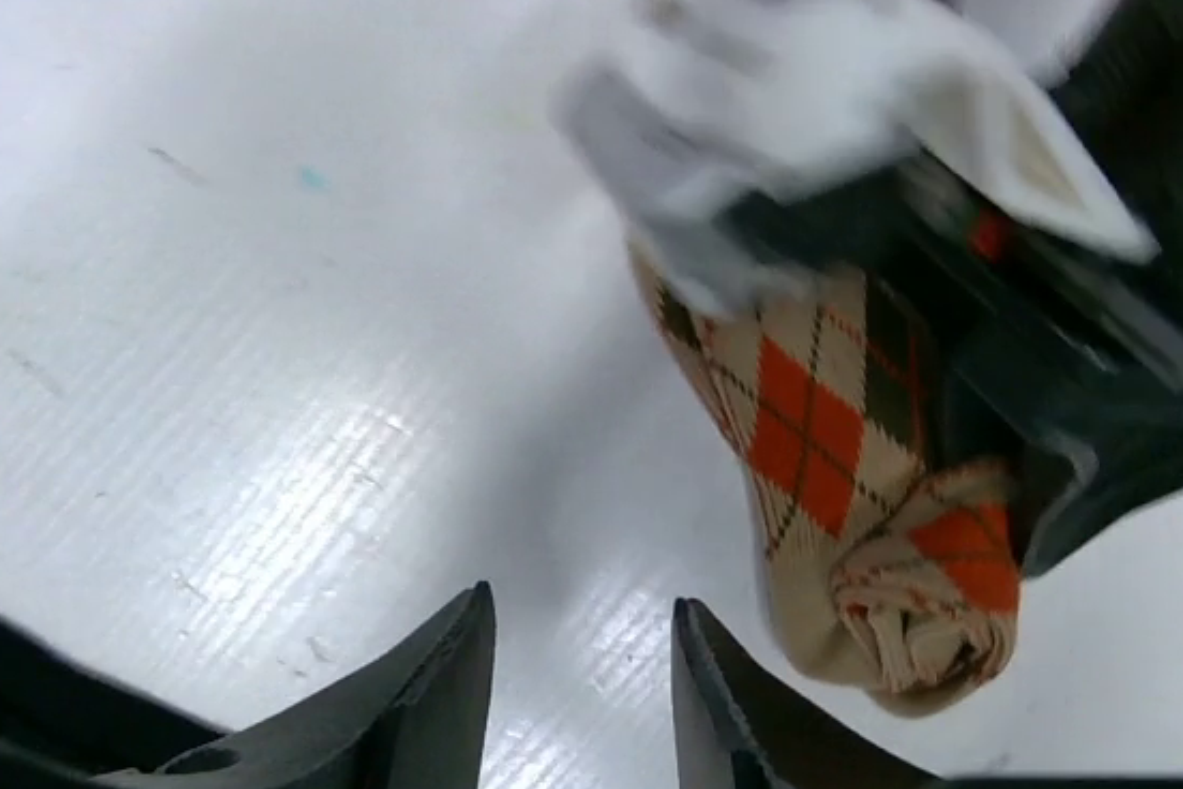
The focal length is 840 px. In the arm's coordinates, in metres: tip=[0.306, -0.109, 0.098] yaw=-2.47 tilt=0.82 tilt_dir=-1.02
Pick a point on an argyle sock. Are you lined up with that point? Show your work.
Argyle sock: at (892, 577)
Where the gripper would land if lowered straight down: (558, 553)
Gap right in the picture ≈ 0.082 m
Gap up in the picture ≈ -0.001 m
Picture right, in the arm's axes = (cos(yaw), sin(yaw)) = (cos(-2.47), sin(-2.47)) = (-0.783, -0.622)
Picture up, in the arm's axes = (-sin(yaw), cos(yaw)) = (0.622, -0.783)
Move = gap right × picture right + gap up × picture up = 0.082 × (-0.783, -0.622) + (-0.001) × (0.622, -0.783) = (-0.065, -0.050) m
Goal = tip + move = (0.306, -0.109) + (-0.065, -0.050) = (0.241, -0.159) m
Length of the move = √((-0.065)² + (-0.050)²) = 0.082 m
Lined up (within 0.02 m)? 0.082 ≥ 0.02, so no
